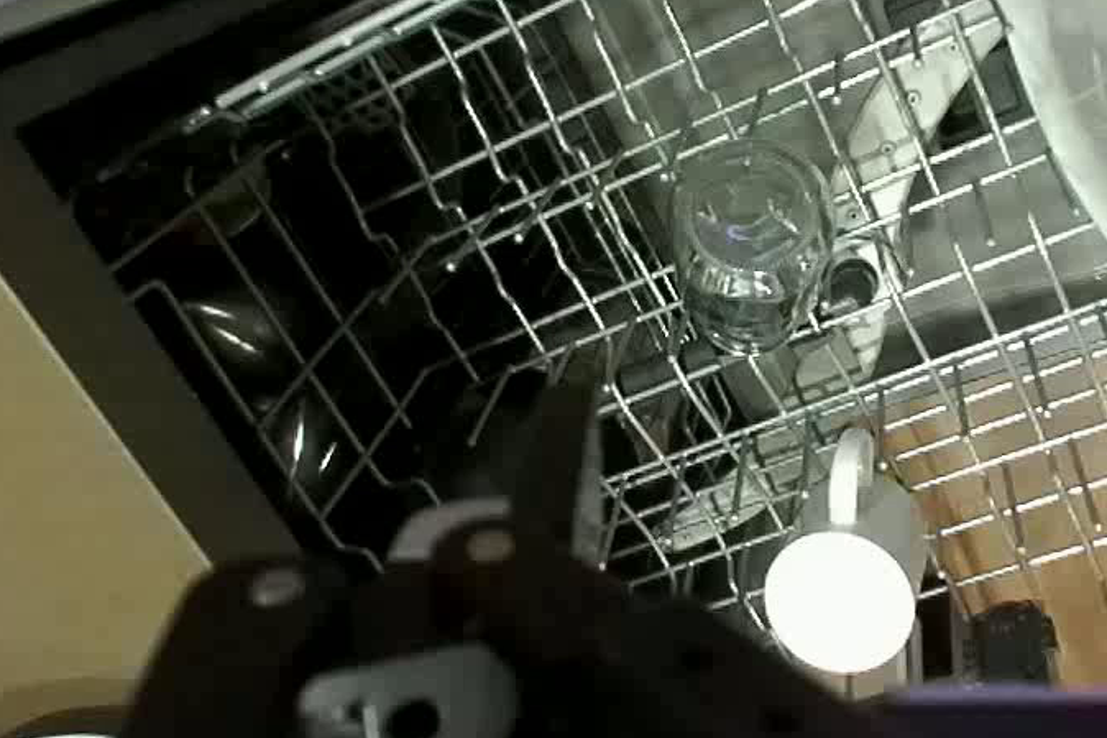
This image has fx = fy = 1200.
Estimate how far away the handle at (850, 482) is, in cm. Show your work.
Actual span ≈ 5.5 cm
Edge pixels: (847, 527), (854, 427)
Span in pixels = √((854 - 847)² + (527 - 427)²) = 100 px
Depth = focal length · actual span / span in pixels = 1200 · 5.5 / 100 = 66.0 cm
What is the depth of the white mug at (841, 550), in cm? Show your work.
Actual span ≈ 6.9 cm
Edge pixels: (800, 527), (915, 591)
Span in pixels = √((915 - 800)² + (591 - 527)²) = 132 px
Depth = focal length · actual span / span in pixels = 1200 · 6.9 / 132 = 62.7 cm
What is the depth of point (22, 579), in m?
0.417
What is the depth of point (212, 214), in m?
0.609
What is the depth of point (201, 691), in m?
0.094
